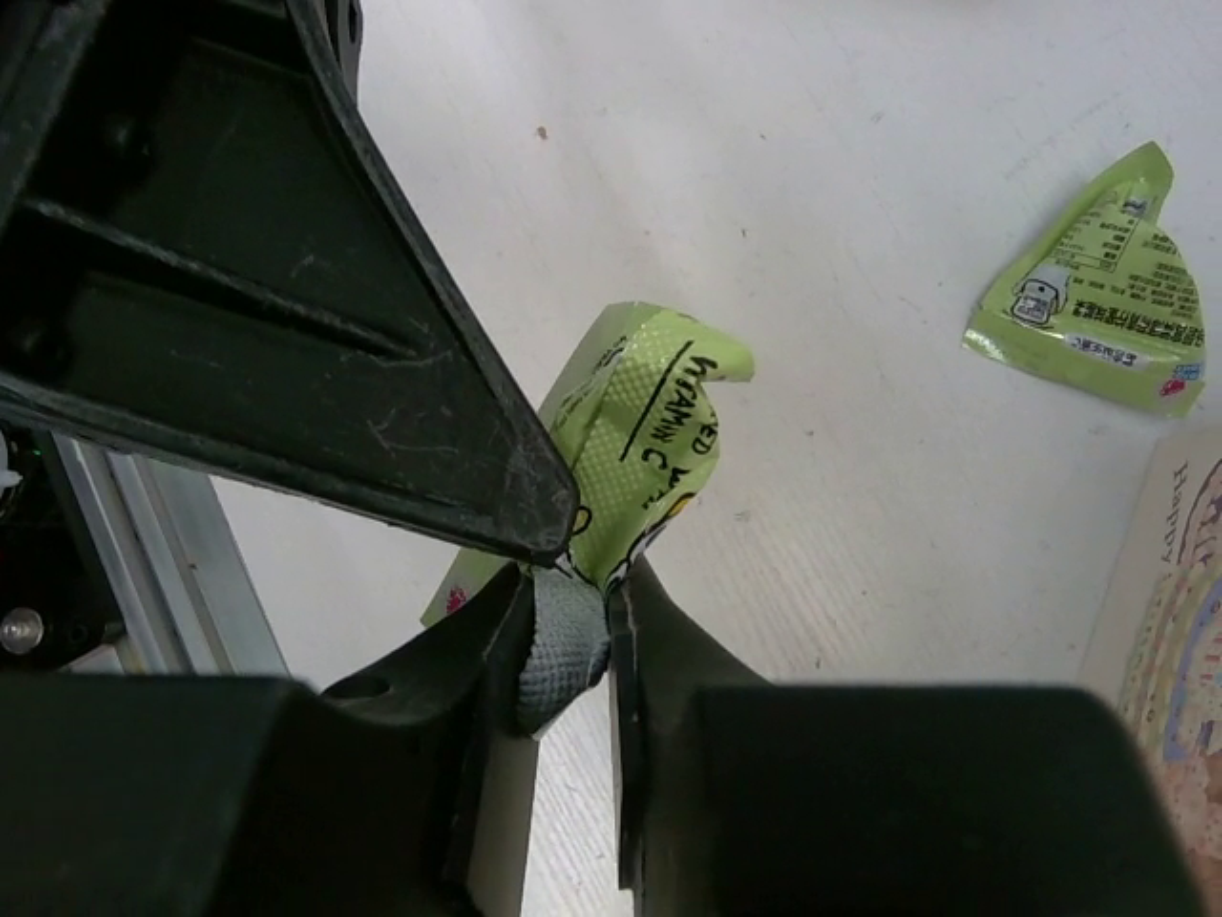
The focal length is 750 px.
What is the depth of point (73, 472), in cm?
34.4
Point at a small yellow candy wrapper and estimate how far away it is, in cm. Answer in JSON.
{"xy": [1096, 310], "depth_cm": 29.5}
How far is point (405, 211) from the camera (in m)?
0.107
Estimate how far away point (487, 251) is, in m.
0.342
